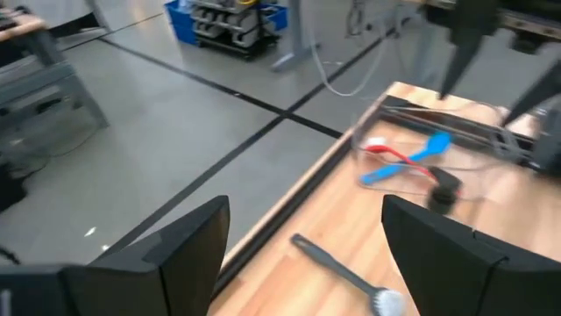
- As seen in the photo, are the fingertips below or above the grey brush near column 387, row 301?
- In the photo, the fingertips are above the grey brush near column 387, row 301.
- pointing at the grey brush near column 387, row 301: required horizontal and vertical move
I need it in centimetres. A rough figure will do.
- Relative to where the gripper currently aims, the grey brush near column 387, row 301 lies 13 cm right and 24 cm down.
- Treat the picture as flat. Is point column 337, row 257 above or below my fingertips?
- Point column 337, row 257 appears below the fingertips in the picture.
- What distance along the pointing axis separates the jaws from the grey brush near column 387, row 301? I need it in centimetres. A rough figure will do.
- Along the tool axis, the grey brush near column 387, row 301 sits beyond the tool tip by 19 cm.
